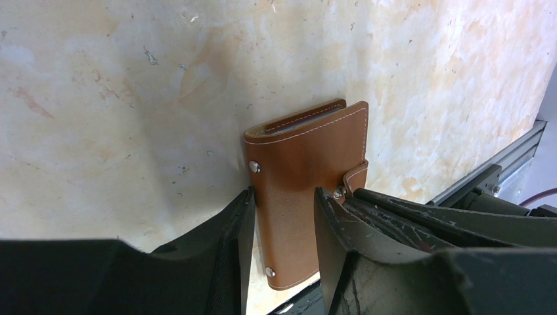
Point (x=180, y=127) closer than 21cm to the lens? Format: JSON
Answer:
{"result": true}
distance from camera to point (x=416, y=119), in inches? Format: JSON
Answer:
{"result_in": 9.2}
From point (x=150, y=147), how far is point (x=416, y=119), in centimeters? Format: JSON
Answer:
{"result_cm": 20.6}
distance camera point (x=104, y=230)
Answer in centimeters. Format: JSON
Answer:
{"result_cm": 11.4}
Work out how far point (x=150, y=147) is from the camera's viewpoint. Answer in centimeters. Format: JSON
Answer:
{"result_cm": 11.4}
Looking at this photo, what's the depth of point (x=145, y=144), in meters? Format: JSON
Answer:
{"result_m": 0.113}
